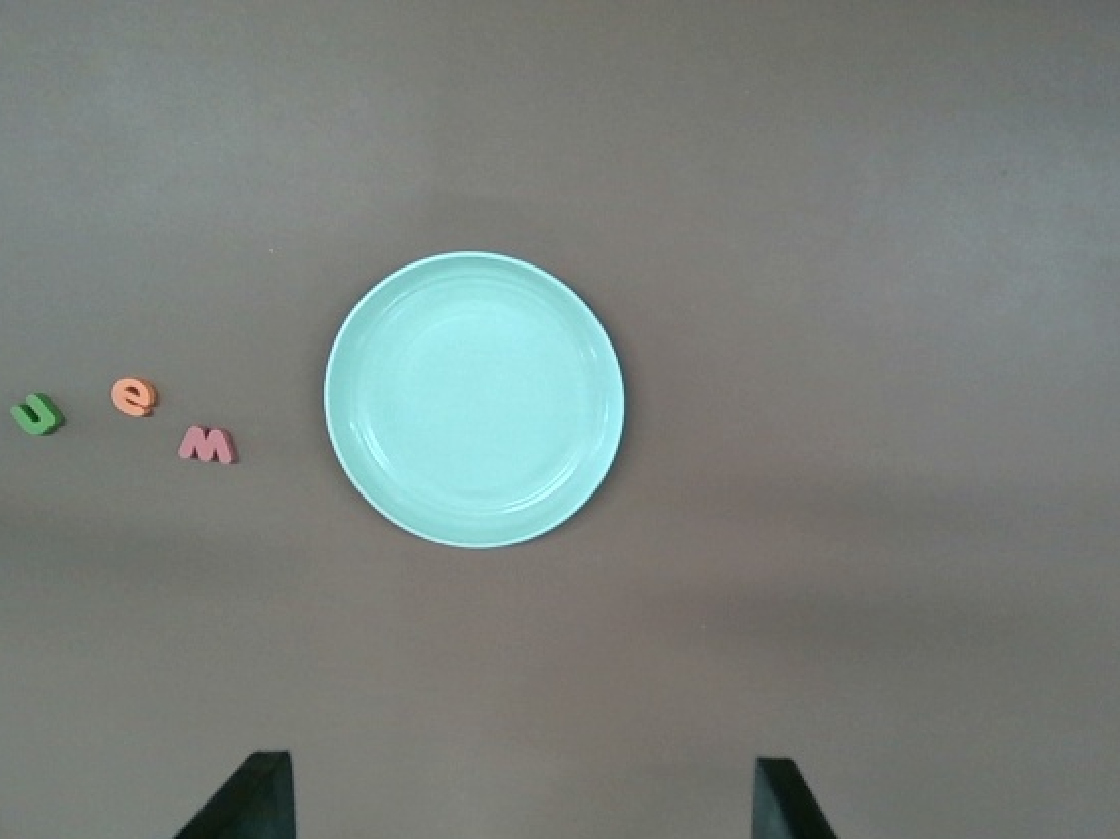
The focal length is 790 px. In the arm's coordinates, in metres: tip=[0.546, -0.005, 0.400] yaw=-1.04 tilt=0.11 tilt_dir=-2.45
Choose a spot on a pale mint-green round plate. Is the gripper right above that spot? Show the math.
Pale mint-green round plate: pixel (470, 373)
Spot straight below the gripper: (550, 446)
Gap right in the picture ≈ -0.053 m
Gap up in the picture ≈ 0.051 m
Picture right, in the arm's axes = (cos(yaw), sin(yaw)) = (cos(-1.04), sin(-1.04)) = (0.506, -0.862)
Picture up, in the arm's axes = (-sin(yaw), cos(yaw)) = (0.862, 0.506)
Move = gap right × picture right + gap up × picture up = -0.053 × (0.506, -0.862) + 0.051 × (0.862, 0.506) = (0.017, 0.071) m
Goal = tip + move = (0.546, -0.005) + (0.017, 0.071) = (0.563, 0.066) m
Length of the move = √(0.017² + 0.071²) = 0.073 m
Lined up (within 0.02 m)? 0.073 ≥ 0.02, so no
